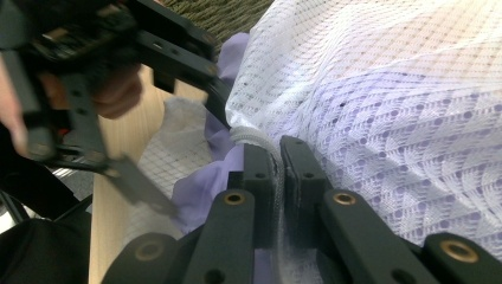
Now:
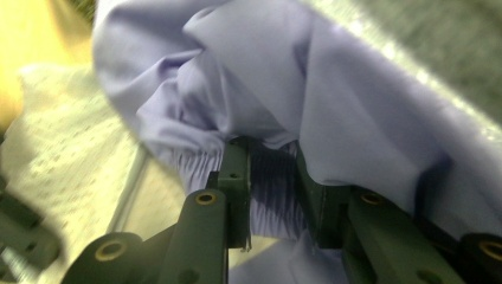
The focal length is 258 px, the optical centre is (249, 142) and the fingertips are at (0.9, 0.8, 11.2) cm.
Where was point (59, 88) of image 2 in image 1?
[187, 114]
